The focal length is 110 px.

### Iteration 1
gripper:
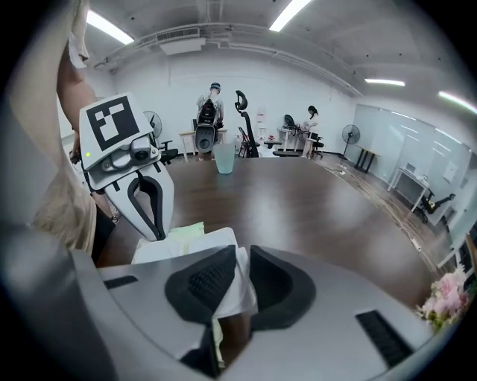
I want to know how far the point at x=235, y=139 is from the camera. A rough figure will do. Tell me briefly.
The camera depth at the point at x=235, y=139 is 3.0 m.
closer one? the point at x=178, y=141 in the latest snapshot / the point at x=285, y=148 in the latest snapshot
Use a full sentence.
Of the point at x=178, y=141 in the latest snapshot and the point at x=285, y=148 in the latest snapshot, the shallower in depth is the point at x=178, y=141 in the latest snapshot.

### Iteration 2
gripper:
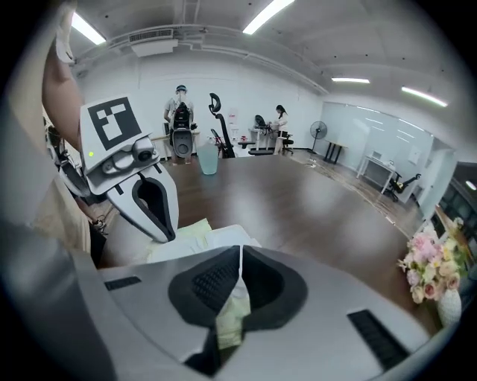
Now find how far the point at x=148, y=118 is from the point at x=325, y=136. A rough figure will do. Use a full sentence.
The vector from the point at x=325, y=136 to the point at x=148, y=118 has a length of 6.2 m.
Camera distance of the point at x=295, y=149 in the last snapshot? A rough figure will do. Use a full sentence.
The z-distance from the camera to the point at x=295, y=149 in the last snapshot is 4.4 m.
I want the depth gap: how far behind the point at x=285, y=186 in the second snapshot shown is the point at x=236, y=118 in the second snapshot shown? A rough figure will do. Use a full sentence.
The depth gap between the point at x=285, y=186 in the second snapshot shown and the farther point at x=236, y=118 in the second snapshot shown is 2.6 m.
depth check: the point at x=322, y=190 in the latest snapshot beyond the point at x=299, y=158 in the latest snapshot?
No.
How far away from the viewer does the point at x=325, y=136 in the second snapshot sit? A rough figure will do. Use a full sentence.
Looking through the camera, the point at x=325, y=136 in the second snapshot is about 3.8 m away.
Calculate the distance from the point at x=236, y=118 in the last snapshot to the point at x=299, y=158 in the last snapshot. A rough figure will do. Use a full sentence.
The straight-line distance between the point at x=236, y=118 in the last snapshot and the point at x=299, y=158 in the last snapshot is 2.4 m.
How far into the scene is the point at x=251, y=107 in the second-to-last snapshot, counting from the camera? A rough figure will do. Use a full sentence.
The distance from the camera to the point at x=251, y=107 in the second-to-last snapshot comes out to 2.7 m.
